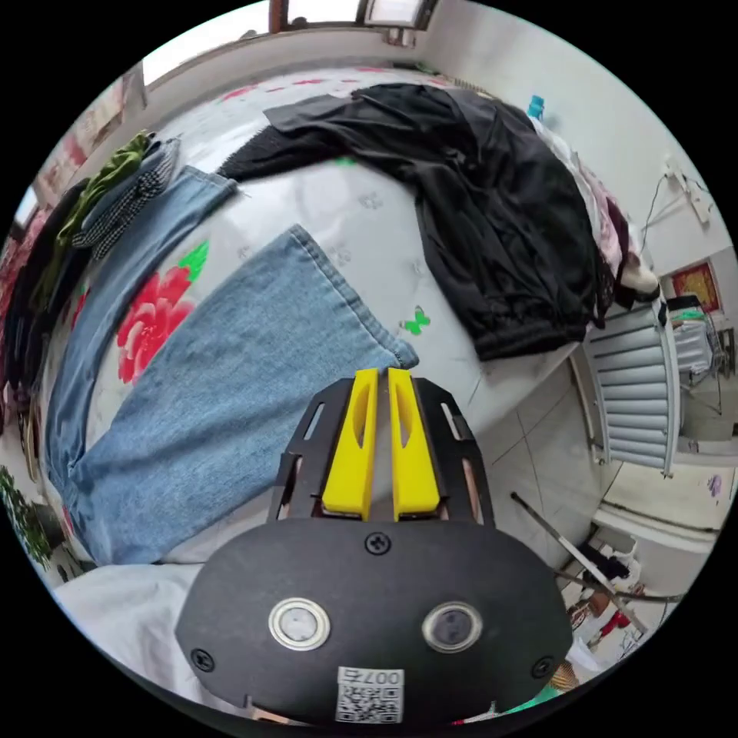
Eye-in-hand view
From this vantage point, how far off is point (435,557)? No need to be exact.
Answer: 4 cm
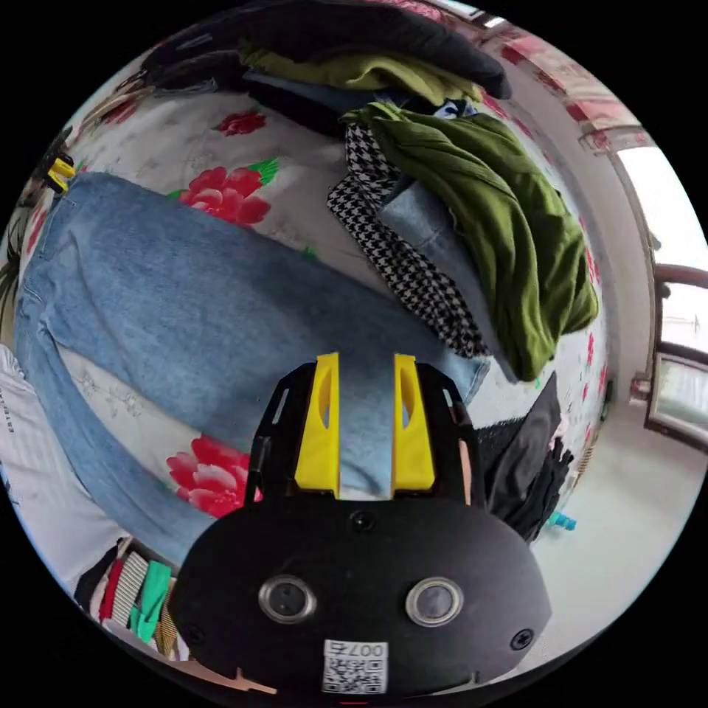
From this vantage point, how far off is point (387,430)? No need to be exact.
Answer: 27 cm
